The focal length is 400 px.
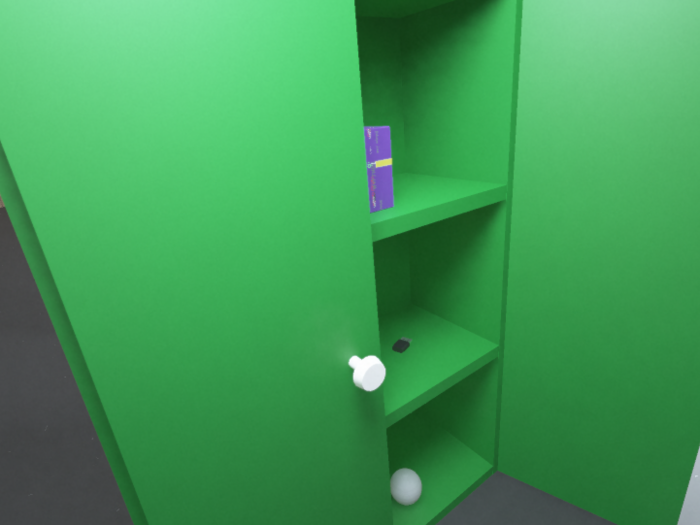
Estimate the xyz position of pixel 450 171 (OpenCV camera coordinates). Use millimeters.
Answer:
(123, -113, 492)

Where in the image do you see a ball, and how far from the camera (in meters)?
(406, 486), 0.523 meters

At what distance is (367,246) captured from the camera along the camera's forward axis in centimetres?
32.2

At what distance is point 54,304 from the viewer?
0.737 feet

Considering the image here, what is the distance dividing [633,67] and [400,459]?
22.10 inches

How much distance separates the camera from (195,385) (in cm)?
26.9

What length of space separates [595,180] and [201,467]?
0.421 metres

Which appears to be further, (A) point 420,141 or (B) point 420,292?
(B) point 420,292

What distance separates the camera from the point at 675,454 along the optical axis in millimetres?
429

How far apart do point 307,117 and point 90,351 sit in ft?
0.619

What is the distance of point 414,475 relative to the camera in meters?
0.535

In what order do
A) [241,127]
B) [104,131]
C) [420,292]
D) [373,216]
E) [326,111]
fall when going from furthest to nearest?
[420,292], [373,216], [326,111], [241,127], [104,131]

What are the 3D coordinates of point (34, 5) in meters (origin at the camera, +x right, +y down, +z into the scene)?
(-0.138, -0.113, 0.179)

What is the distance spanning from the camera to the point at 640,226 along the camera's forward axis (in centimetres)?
37.7

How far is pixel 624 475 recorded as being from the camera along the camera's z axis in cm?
47.2

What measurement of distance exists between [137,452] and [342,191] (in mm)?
217

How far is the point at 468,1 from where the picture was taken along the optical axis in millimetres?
409

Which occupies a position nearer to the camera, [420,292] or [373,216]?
[373,216]
